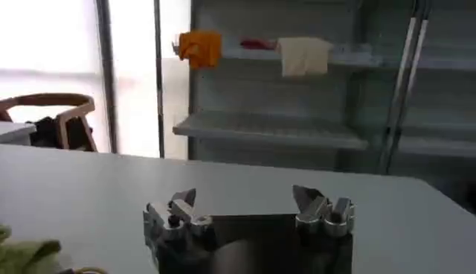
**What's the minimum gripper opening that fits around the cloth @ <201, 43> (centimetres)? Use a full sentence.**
The width across the cloth @ <201, 43> works out to 18.3 cm.

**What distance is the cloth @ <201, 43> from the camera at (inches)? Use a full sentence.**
The cloth @ <201, 43> appears at a camera distance of 41.0 in.

